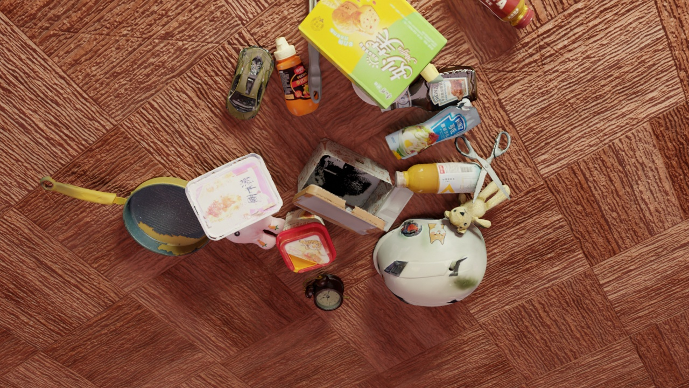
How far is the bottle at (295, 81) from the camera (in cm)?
95.2
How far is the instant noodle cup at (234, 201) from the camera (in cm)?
105.2
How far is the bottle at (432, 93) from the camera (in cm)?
99.5
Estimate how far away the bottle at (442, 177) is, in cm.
108.8
